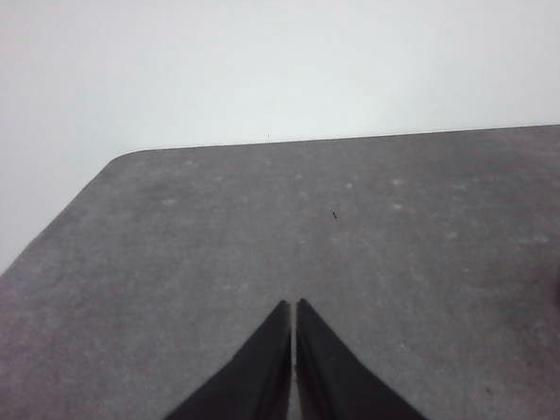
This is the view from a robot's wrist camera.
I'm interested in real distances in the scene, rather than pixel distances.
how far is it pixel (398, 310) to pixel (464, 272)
8.4 cm
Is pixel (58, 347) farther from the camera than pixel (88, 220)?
no
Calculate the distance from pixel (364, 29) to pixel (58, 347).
58.4 cm
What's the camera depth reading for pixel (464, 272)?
38.9 cm
